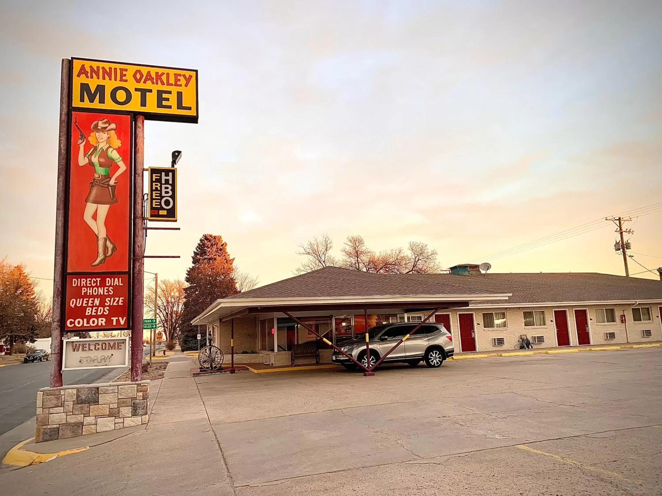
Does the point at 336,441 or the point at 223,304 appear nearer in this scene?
the point at 336,441

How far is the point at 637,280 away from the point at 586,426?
35.1m

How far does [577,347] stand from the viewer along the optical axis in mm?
26859

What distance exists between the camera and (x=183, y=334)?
2371 inches

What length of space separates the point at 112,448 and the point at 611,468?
714 cm

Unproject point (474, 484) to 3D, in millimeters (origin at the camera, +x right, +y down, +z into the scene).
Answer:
(1497, 2477, 5000)

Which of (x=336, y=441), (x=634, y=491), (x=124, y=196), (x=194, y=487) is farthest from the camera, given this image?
(x=124, y=196)

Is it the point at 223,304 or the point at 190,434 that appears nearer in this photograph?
the point at 190,434

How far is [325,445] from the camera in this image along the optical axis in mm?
7043

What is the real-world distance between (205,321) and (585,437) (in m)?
27.9

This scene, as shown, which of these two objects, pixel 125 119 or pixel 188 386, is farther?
pixel 188 386

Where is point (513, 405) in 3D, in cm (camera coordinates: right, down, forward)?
(359, 310, 940)

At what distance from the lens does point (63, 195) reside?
9.91m

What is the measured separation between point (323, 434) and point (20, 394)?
14851 mm

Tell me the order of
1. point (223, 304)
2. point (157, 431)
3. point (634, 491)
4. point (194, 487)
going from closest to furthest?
point (634, 491)
point (194, 487)
point (157, 431)
point (223, 304)

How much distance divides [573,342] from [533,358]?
913 cm

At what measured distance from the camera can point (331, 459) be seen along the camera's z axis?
6.26 metres

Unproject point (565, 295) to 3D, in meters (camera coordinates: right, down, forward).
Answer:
(14.57, 2.93, 29.72)

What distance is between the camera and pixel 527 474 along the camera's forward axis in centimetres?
527

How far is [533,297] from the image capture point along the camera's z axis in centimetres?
2877

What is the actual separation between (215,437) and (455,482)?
4.43 meters

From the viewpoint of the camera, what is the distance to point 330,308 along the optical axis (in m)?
19.6

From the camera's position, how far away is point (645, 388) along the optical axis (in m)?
11.1
